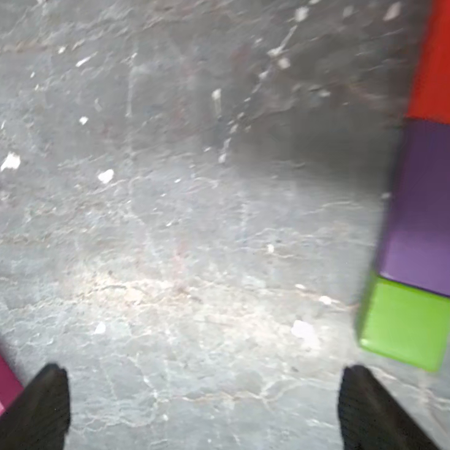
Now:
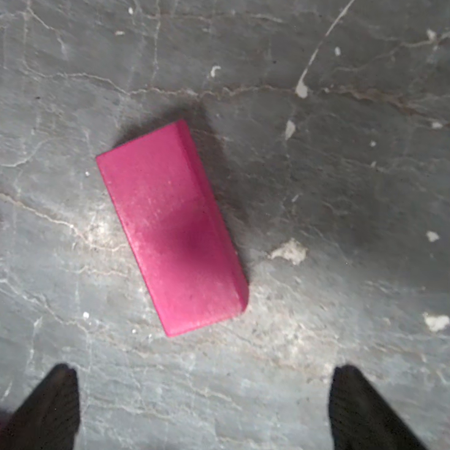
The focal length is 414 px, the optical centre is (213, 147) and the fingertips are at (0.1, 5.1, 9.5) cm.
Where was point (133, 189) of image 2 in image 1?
out of view
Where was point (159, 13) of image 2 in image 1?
out of view
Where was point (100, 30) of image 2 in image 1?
out of view
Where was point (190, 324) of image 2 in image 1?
out of view
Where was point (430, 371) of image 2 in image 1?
[114, 211]
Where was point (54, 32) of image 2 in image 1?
out of view
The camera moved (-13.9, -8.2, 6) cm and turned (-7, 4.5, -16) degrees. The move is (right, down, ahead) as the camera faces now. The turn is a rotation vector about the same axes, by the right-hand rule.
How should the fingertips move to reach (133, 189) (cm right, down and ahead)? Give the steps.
In image 1: out of view, so can't triangulate
Depth by eye ~ 12.9 cm
Right of the camera = (x - centre x) * depth / focal length = (133 - 213) * 12.9 / 414 = -2.5 cm
Down from the camera = (y - centre y) * depth / focal length = (189 - 147) * 12.9 / 414 = 1.3 cm
Offset = (right, down, depth) - fingertips = (-2.5, 1.3, 12.9) - (0.1, 5.1, 9.5) = (-2.6, -3.8, 3.4) cm
Is that point where the fingertips would close? no
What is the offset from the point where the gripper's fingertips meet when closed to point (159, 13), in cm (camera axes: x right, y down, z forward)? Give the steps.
In image 1: out of view, so can't triangulate
Depth by eye ~ 13.4 cm
Right of the camera ~ -1.7 cm
Down from the camera ~ -4.1 cm
Offset = (right, down, depth) - fingertips = (-1.7, -4.1, 13.4) - (0.1, 5.1, 9.5) = (-1.8, -9.2, 3.9) cm
Is that point where the fingertips would close? no
